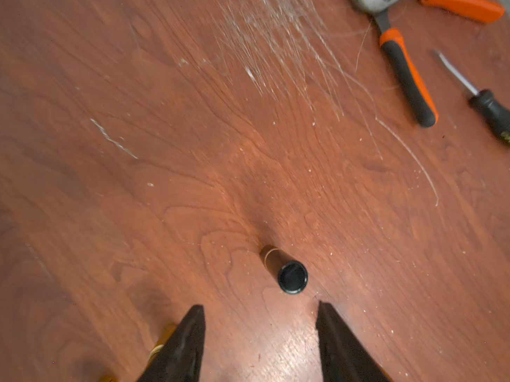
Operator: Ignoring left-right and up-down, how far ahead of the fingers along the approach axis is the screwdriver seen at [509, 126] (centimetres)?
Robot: I'd say 21.4 cm.
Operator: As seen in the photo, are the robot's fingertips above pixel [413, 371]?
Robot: Yes.
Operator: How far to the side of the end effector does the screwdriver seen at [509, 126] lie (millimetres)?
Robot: From here, 294 mm right.
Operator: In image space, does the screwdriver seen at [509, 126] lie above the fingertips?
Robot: Yes.
